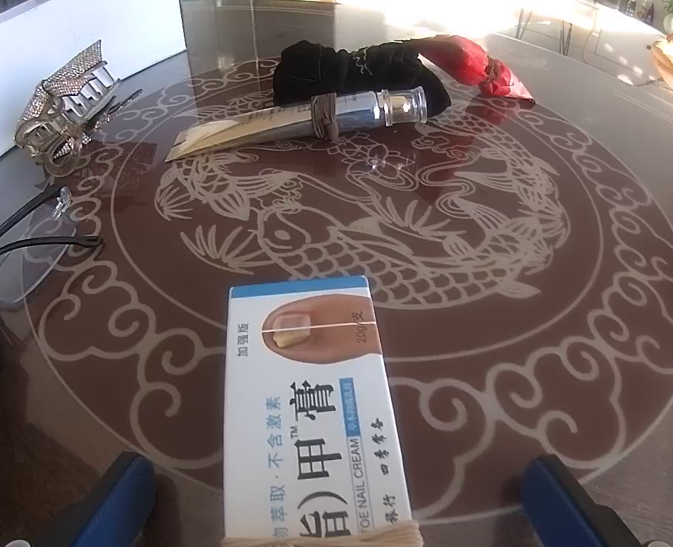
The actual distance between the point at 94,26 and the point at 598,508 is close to 43.2 centimeters.
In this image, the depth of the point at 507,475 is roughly 10.5 centimeters.
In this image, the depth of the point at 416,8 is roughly 249.7 centimeters.
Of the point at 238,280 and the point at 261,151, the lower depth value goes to the point at 238,280.
